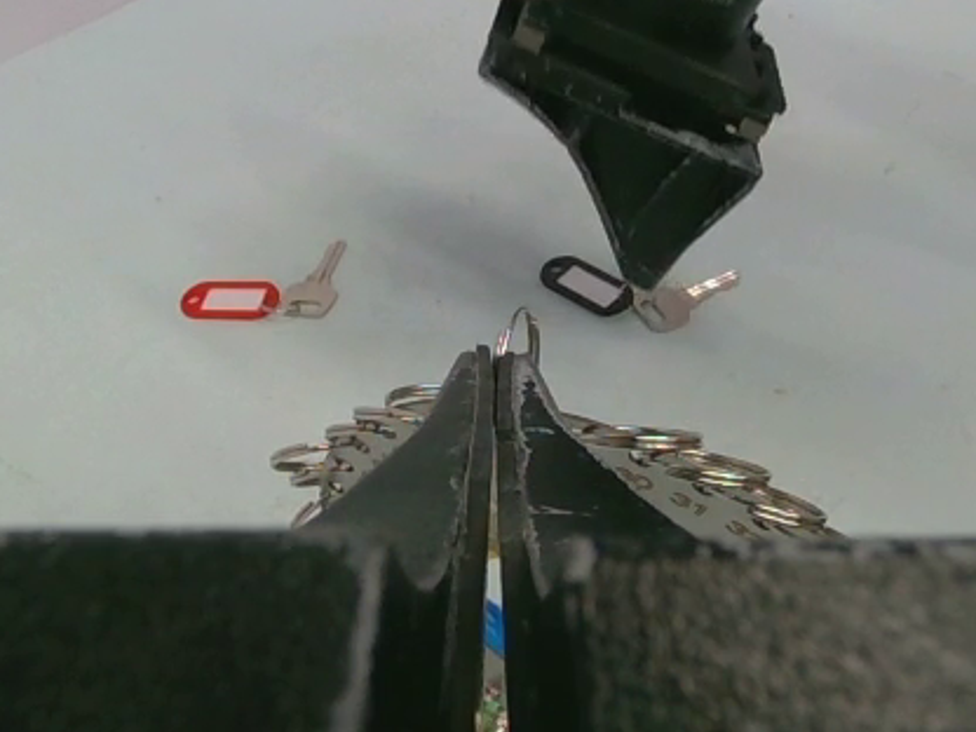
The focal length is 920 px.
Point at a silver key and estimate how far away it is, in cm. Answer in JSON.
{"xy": [667, 308], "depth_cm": 41.2}
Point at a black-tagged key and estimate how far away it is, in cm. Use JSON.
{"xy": [599, 292], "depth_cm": 42.3}
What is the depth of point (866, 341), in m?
0.390
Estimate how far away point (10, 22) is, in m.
0.622
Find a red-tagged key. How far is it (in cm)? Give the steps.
Location: (228, 301)
Edge pixels: (181, 301), (278, 301)
Apparent size = 278 - 181 = 97 px
Real size ≈ 4.9 cm
Depth = focal length * real size / apparent size = 920 * 4.9 / 97 = 46.5 cm
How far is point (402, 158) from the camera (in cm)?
51.4
